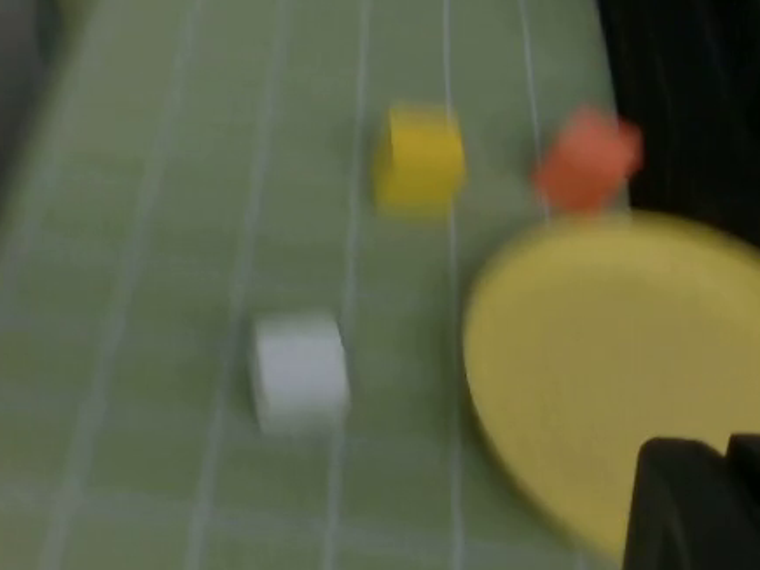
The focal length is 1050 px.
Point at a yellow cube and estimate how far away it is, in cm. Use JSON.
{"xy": [418, 159], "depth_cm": 52.0}
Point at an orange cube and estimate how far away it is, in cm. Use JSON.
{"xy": [593, 159], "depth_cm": 54.1}
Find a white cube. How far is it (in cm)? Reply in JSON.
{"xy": [301, 390], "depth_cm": 42.0}
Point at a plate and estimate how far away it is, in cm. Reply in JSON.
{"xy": [615, 331], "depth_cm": 50.2}
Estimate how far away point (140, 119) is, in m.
0.566
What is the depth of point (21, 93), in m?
0.897
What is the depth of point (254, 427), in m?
0.438
